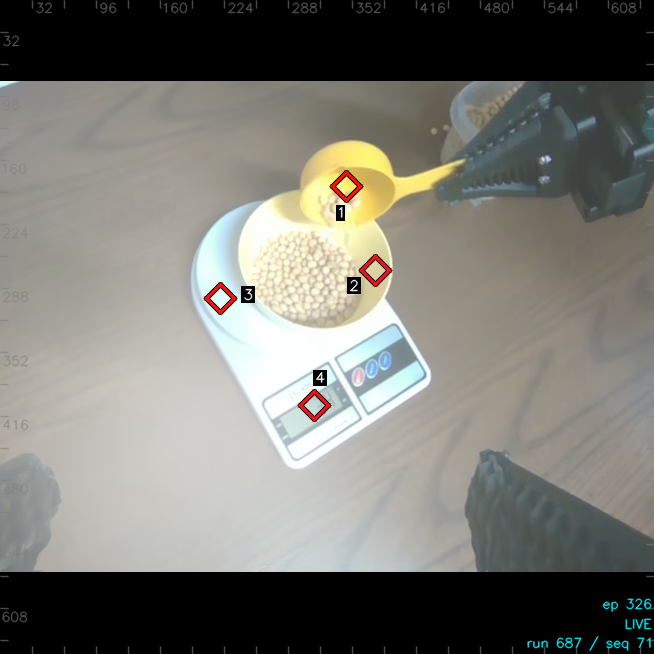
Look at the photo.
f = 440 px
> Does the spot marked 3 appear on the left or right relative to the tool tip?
left
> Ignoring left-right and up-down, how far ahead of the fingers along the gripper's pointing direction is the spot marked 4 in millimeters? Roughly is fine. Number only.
228
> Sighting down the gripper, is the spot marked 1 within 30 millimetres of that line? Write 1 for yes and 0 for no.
0
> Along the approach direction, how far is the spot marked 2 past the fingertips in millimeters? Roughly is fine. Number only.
274
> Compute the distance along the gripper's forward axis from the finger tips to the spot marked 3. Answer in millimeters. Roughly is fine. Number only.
269
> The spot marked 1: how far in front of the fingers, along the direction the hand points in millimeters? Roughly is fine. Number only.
239
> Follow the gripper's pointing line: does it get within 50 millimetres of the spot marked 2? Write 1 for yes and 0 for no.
0
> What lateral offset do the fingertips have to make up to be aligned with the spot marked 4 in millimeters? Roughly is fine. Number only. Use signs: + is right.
40
